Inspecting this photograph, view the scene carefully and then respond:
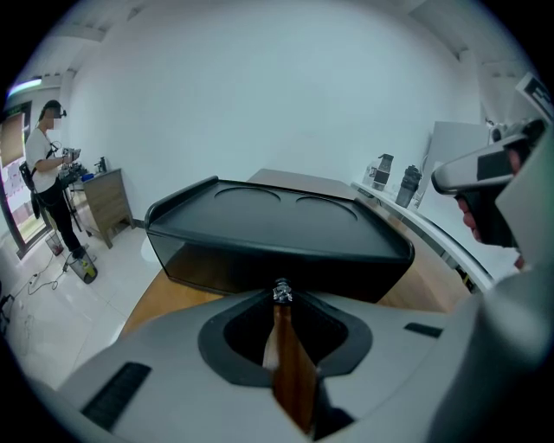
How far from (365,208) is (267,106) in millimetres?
881

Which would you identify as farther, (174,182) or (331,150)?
(174,182)

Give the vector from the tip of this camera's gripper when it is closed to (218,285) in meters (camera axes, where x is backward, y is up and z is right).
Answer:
(-0.001, -0.007, -0.066)

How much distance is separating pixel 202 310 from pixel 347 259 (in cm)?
10.7

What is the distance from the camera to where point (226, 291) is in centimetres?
11.4

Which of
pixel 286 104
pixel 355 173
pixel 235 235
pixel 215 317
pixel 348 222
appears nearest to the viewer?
pixel 215 317

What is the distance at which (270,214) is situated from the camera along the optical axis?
125 millimetres

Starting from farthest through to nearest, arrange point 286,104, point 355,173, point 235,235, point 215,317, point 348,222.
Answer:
1. point 355,173
2. point 286,104
3. point 348,222
4. point 235,235
5. point 215,317

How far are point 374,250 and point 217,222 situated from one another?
0.467ft

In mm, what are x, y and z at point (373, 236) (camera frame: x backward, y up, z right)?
(-118, -14, 97)

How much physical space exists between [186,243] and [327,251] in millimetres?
106

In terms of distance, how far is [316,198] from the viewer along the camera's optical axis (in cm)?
16.2

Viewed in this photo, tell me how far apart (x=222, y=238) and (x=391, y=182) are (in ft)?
4.033

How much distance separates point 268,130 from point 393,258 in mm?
900

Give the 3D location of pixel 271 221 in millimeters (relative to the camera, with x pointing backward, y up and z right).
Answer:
(-117, 2, -7)

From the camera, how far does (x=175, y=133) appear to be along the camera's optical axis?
0.707 meters

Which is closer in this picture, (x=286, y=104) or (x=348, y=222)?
(x=348, y=222)

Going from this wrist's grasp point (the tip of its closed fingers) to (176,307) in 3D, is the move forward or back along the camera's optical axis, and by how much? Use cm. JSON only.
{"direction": "back", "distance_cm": 1.8}

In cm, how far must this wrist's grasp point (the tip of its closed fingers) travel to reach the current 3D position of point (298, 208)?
7.5

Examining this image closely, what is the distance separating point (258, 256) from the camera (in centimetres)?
9.5

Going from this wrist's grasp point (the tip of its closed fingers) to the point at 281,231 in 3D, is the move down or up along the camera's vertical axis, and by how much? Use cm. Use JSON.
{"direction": "up", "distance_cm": 4.6}

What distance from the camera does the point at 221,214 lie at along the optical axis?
116 mm

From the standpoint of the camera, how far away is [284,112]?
667mm

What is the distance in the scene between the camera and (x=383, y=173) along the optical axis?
674 mm

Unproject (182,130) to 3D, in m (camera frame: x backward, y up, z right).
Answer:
(-0.701, 0.678, -0.706)

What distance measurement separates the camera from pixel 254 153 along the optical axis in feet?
2.623

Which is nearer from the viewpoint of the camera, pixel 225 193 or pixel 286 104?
pixel 225 193
